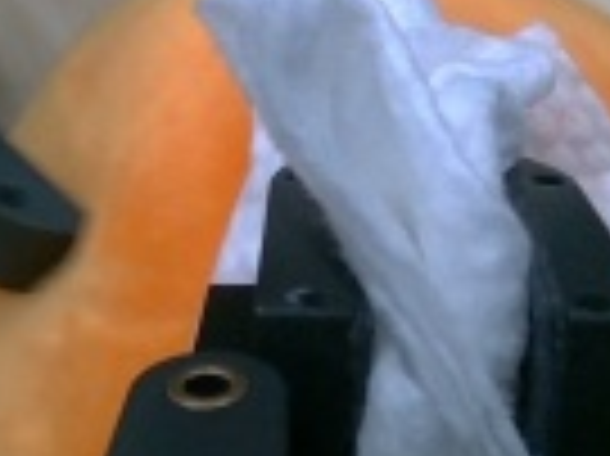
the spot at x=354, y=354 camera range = 76 mm
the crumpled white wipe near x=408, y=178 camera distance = 82 mm
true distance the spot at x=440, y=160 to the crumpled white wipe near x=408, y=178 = 3 mm
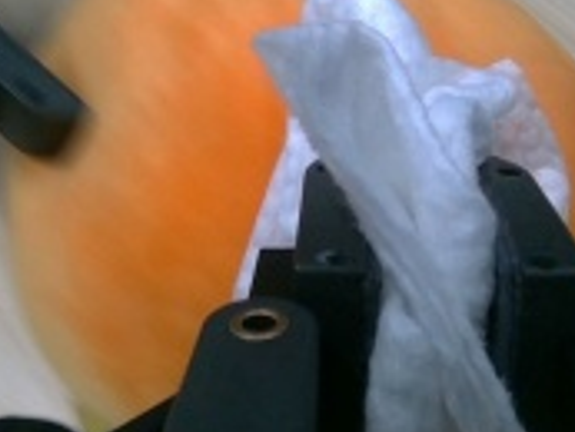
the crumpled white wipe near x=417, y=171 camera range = 83 mm
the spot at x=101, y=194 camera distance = 125 mm
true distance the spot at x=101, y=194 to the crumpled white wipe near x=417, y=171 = 62 mm
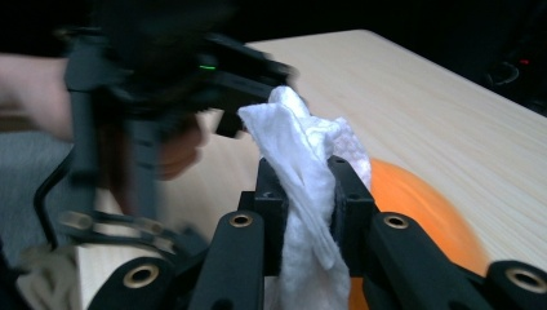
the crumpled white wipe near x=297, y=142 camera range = 83 mm
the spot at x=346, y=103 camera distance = 397 mm
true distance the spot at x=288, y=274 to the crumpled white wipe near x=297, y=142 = 37 mm
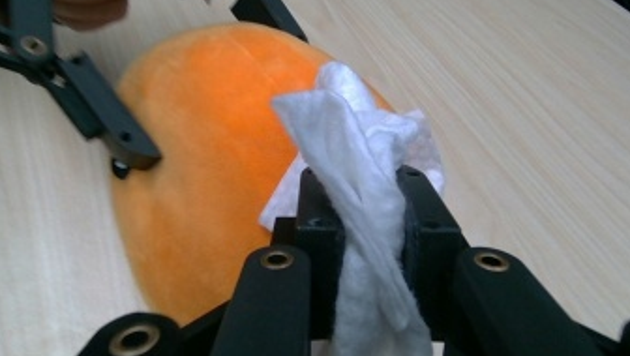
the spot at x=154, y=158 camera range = 115 mm
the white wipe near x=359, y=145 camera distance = 86 mm
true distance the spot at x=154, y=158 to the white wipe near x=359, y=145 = 62 mm
